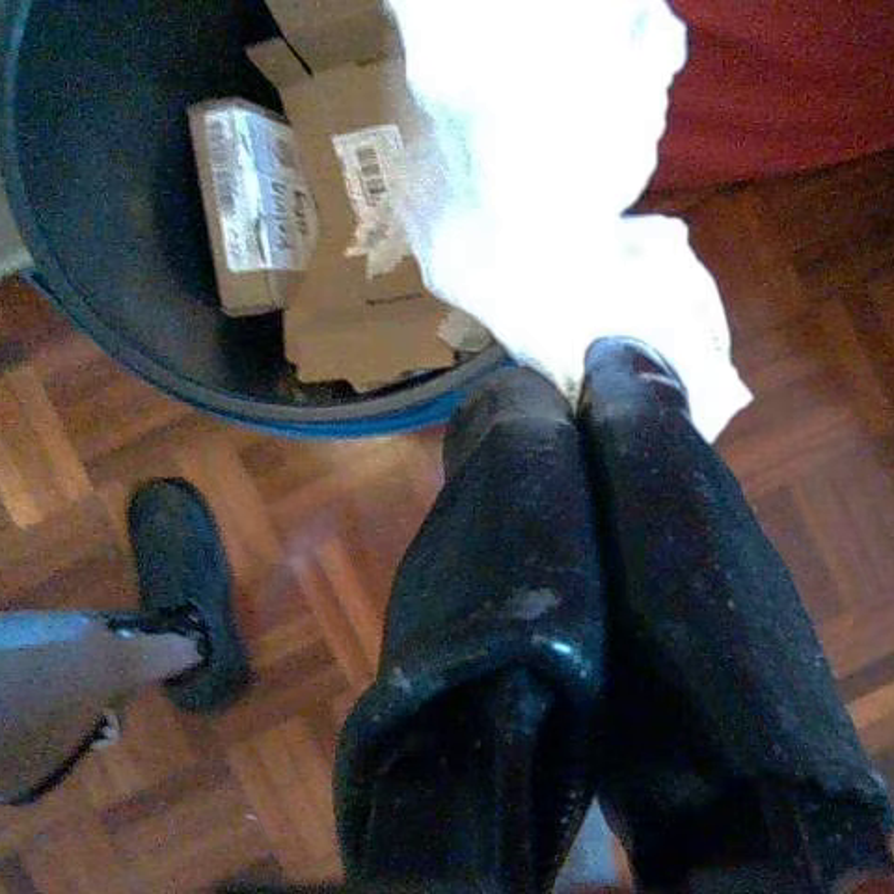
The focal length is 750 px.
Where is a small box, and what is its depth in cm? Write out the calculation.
Position in the image: (256, 181)
Opposite edges: (239, 100), (276, 309)
Apparent size = sqrt((276 - 239)^2 + (309 - 100)^2) = 212 px
Physical size: about 12.8 cm
Depth = focal length * physical size / apparent size = 750 * 12.8 / 212 = 45.3 cm
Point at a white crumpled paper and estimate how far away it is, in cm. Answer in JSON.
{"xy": [539, 205], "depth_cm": 10.6}
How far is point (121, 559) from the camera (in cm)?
62.3
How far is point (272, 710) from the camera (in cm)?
62.8
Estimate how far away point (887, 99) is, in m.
0.526
